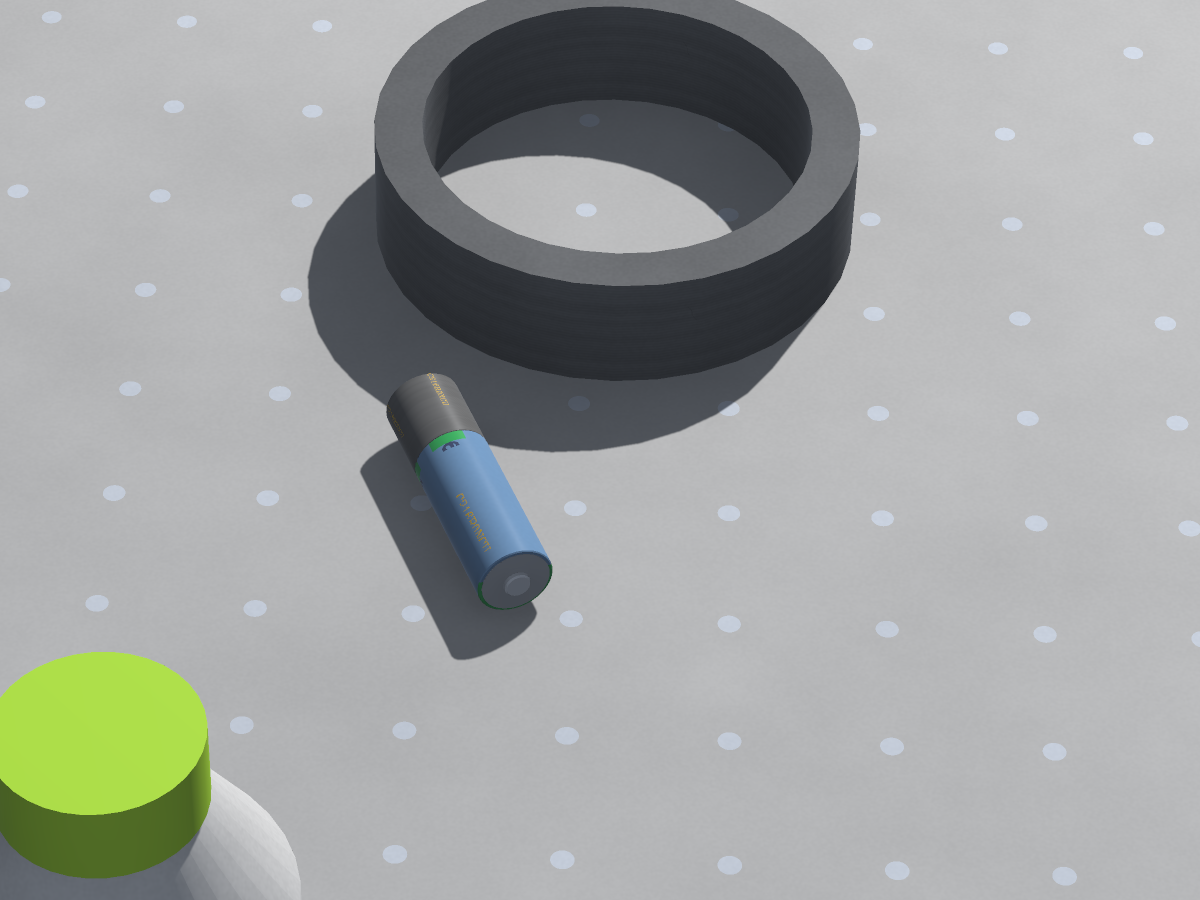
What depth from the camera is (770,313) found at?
2.545 ft

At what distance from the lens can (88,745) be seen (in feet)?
1.807

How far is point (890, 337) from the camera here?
2.575ft

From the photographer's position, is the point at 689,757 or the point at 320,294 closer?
the point at 689,757

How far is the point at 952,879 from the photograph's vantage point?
0.686 metres

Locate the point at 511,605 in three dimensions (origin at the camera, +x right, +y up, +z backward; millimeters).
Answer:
(-16, -28, -728)

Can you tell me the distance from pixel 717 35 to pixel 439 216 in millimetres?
81

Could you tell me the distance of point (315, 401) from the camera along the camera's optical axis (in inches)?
30.22

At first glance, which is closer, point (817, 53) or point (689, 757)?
point (689, 757)

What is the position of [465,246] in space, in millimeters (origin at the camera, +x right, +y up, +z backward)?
(-25, 38, -764)

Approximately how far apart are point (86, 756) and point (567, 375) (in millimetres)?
240

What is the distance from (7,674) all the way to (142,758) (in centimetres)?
17.1

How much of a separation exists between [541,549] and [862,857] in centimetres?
8.3

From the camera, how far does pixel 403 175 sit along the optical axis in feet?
2.555

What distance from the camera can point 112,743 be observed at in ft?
1.808

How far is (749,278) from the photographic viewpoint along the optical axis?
76.5 centimetres

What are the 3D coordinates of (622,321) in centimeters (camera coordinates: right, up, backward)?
(0.4, 2.4, -76.3)

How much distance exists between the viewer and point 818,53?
810mm

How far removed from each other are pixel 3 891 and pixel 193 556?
185mm

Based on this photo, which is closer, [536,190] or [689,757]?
[689,757]

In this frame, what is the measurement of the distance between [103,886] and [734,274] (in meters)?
0.247
